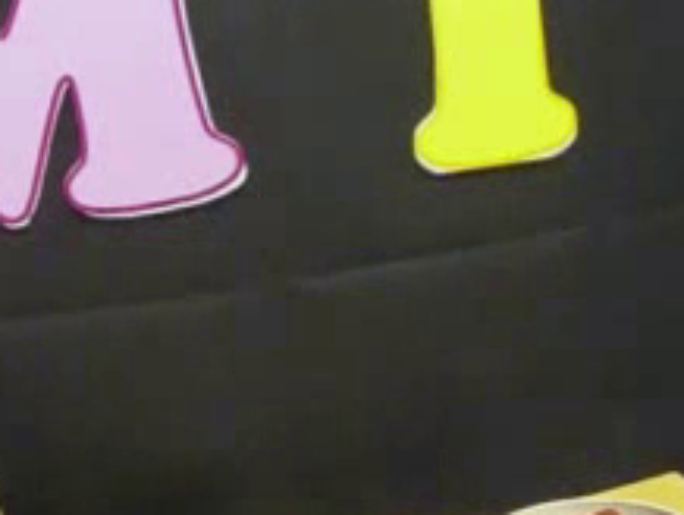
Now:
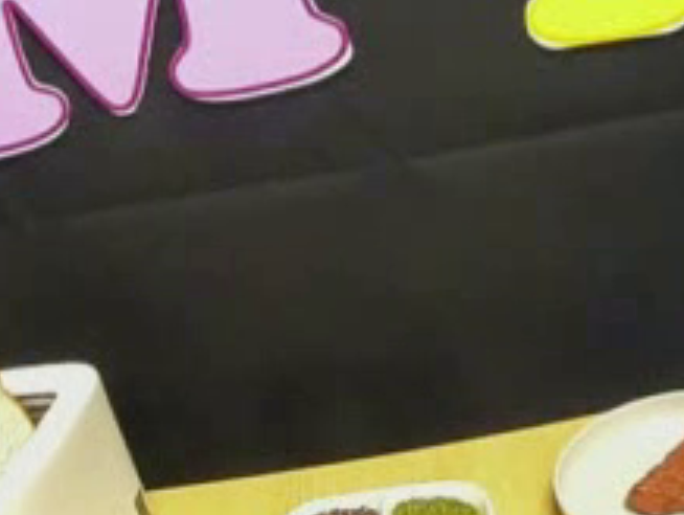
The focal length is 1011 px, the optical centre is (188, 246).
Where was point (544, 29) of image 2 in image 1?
[430, 154]
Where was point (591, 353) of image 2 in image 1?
[465, 466]
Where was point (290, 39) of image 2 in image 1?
[186, 158]
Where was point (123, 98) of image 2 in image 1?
[17, 211]
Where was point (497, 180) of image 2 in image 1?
[378, 297]
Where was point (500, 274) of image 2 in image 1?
[377, 387]
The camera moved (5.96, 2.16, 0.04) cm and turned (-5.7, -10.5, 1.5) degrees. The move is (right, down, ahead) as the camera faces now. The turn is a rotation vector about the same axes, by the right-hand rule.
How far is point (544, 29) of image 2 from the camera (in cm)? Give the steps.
Match in image 1: (430, 154)
Lens distortion: too large to triangulate
Estimated depth: about 77.9 cm
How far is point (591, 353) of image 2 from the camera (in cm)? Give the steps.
Match in image 1: (465, 466)
Lens distortion: too large to triangulate
Estimated depth: about 86.3 cm
